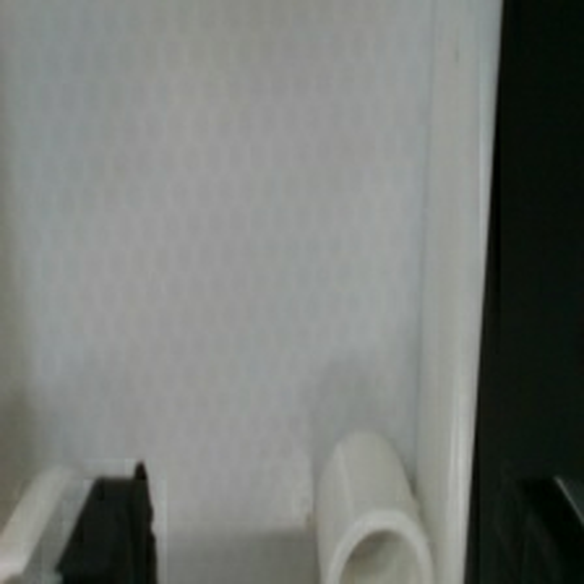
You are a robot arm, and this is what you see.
range to the spot at 397,298: 0.139 meters.
estimated depth of the spot at 358,243: 0.135 meters.
measured depth of the spot at 157,321: 0.134 meters.
the spot at 183,319 distance from viewpoint: 0.134 meters.
point-to-point distance the spot at 569,123–the spot at 157,321: 0.140 meters.
